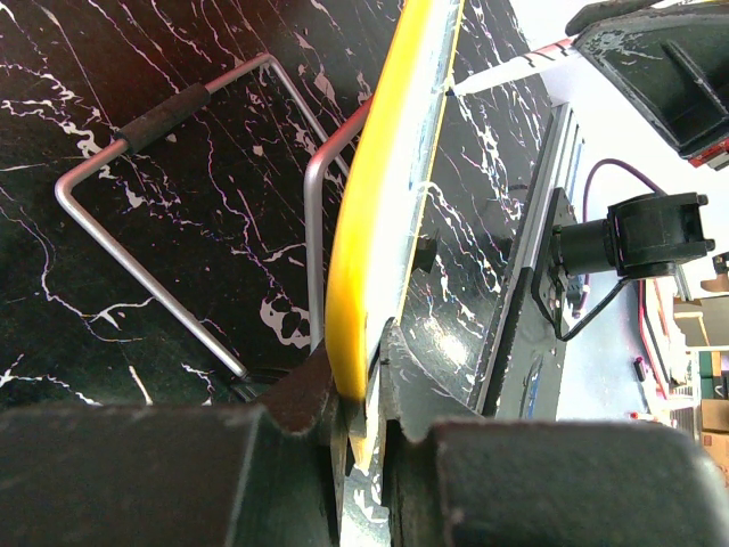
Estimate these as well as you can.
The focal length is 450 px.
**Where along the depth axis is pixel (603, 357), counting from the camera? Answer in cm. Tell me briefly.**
65.3 centimetres from the camera.

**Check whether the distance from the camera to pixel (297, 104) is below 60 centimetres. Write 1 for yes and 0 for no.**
1

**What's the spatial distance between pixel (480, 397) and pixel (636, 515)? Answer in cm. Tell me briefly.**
About 37.3 centimetres apart.

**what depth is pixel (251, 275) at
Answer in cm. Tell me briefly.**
The depth is 23.0 centimetres.

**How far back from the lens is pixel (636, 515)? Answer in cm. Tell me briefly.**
About 3.0 centimetres from the camera.

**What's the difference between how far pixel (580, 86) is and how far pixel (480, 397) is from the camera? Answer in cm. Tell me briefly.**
29.9 centimetres, approximately.

